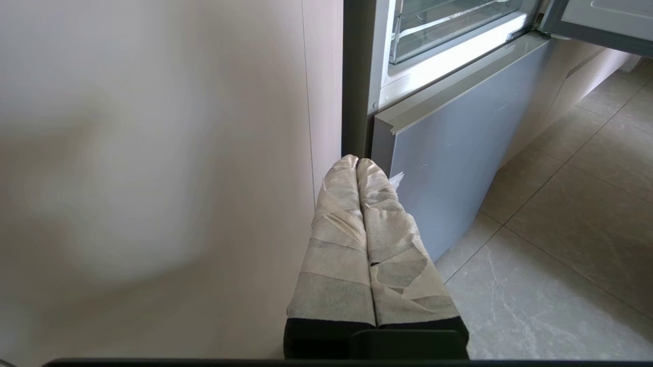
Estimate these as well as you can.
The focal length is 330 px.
the surface at (336,92) depth: 50 cm.
real distance the surface at (204,248) to the surface at (324,43): 33 cm.
range to the surface at (504,296): 115 cm.
z offset the surface at (324,43) from the surface at (102,234): 7 cm.
lens-to-surface at (532,271) distance: 121 cm.
real distance the surface at (504,296) to the surface at (102,234): 121 cm.
the surface at (204,248) vs the surface at (128,163) nearer: The surface at (128,163).
Distance (the surface at (532,271), the surface at (336,92)): 112 cm.
